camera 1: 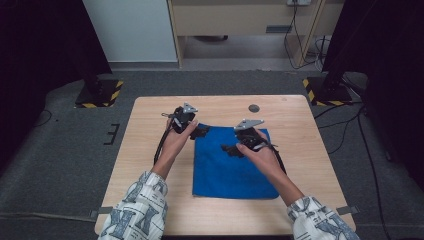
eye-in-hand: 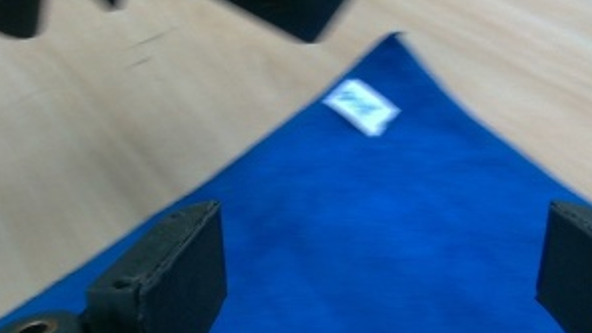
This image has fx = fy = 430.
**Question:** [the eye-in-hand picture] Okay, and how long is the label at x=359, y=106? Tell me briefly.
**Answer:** 0.036 meters, roughly.

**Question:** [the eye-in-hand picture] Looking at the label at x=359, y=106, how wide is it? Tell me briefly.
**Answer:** 0.022 meters, roughly.

